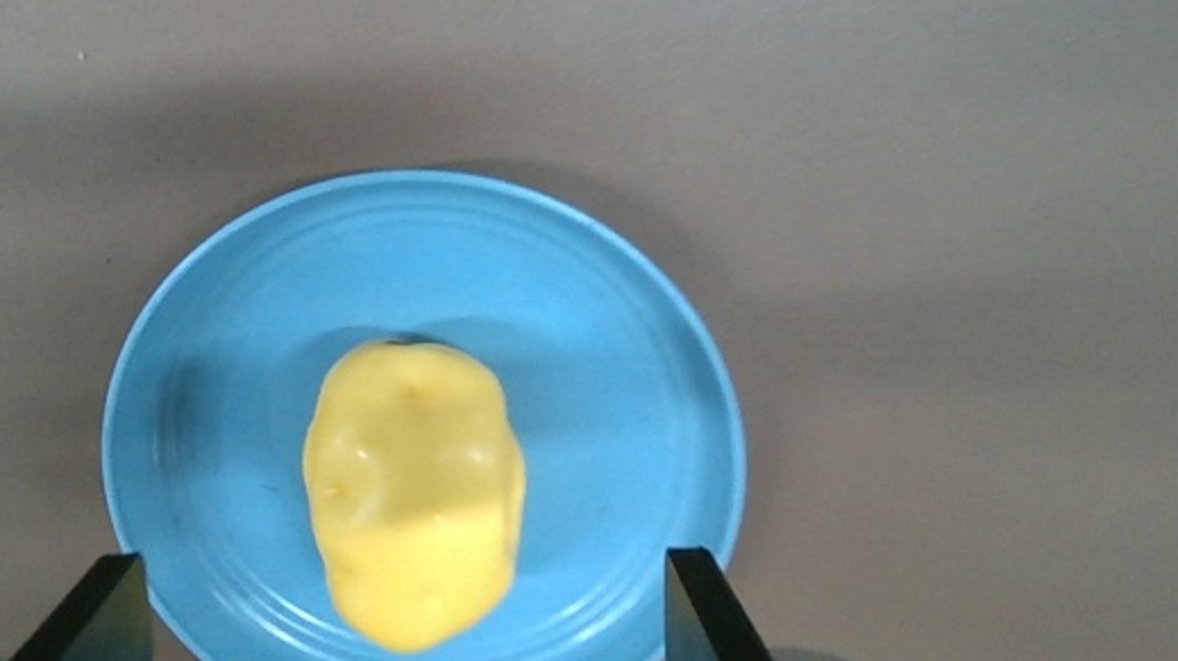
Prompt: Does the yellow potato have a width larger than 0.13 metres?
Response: no

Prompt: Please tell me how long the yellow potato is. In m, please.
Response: 0.089

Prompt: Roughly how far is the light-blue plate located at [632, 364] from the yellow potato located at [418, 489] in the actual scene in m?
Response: 0.077

